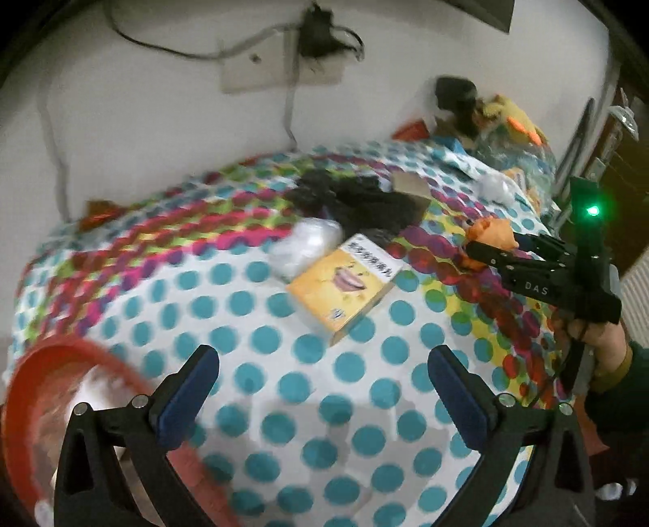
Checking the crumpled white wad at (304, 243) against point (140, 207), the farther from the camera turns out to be point (140, 207).
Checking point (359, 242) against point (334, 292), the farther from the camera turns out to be point (359, 242).
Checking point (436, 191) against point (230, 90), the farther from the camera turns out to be point (436, 191).
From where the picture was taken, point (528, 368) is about 17.7 cm away.
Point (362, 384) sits 17.3 cm from the camera.
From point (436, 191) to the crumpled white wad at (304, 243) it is 24.1 cm.
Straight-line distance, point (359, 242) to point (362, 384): 11.7 cm.
